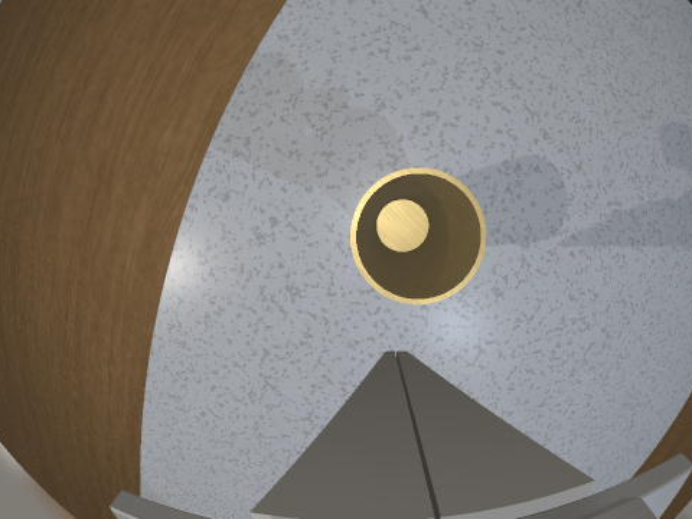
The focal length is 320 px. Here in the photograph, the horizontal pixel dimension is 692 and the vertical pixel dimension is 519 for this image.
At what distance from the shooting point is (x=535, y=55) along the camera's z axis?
23.0 cm

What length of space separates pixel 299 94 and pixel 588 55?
303 millimetres

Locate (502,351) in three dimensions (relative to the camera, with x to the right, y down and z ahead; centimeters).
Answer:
(15.1, 8.9, 27.9)

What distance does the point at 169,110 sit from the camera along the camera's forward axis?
1.17 metres

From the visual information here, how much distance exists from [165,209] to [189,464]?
1169 millimetres

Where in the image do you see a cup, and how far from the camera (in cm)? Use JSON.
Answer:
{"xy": [418, 235], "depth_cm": 26.6}

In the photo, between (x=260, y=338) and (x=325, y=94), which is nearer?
(x=325, y=94)

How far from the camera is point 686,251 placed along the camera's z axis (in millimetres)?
239

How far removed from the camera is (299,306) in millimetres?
290

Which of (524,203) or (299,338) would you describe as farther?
(299,338)

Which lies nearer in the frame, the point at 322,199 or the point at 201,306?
the point at 322,199

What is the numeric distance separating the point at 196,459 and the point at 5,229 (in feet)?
8.34

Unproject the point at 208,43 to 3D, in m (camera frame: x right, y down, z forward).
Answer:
(-0.615, -0.934, 1.109)

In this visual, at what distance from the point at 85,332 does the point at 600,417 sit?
2144 millimetres

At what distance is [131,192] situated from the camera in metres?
1.25

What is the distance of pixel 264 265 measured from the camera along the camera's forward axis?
28.7 cm

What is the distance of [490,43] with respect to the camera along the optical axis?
23.4 cm

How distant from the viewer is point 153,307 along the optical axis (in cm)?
132.2
